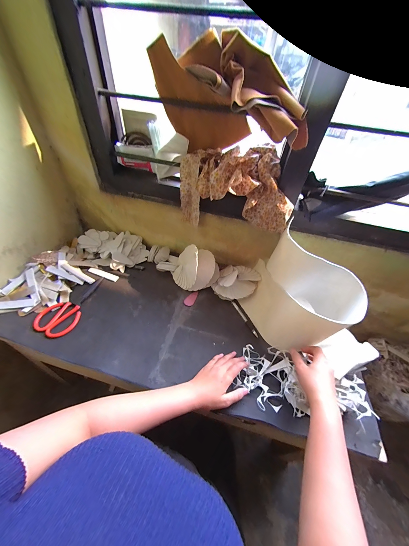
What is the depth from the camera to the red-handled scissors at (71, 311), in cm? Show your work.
Opposite edges: (33, 320), (101, 282)
Physical span across the view ≈ 22.1 cm
Span in the image = √((101 − 33)² + (320 − 282)²) = 78 px
Focal length ≈ 200 px
Depth = focal length × physical span / span in the image = 200 × 22.1 / 78 = 56.7 cm
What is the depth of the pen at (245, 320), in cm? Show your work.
Opposite edges: (233, 301), (258, 337)
Physical span across the view ≈ 13.0 cm
Span in the image = √((258 − 233)² + (337 − 301)²) = 44 px
Depth = focal length × physical span / span in the image = 200 × 13.0 / 44 = 59.1 cm
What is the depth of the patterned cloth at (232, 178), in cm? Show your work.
Opposite edges: (180, 205), (293, 205)
Physical span across the view ≈ 32.0 cm
Span in the image = 293 − 180 = 113 px
Depth = focal length × physical span / span in the image = 200 × 32.0 / 113 = 56.6 cm
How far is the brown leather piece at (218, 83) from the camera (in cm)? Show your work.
Opposite edges: (147, 47), (306, 145)
Physical span across the view ≈ 41.9 cm
Span in the image = √((306 − 147)² + (145 − 47)²) = 187 px
Depth = focal length × physical span / span in the image = 200 × 41.9 / 187 = 44.8 cm
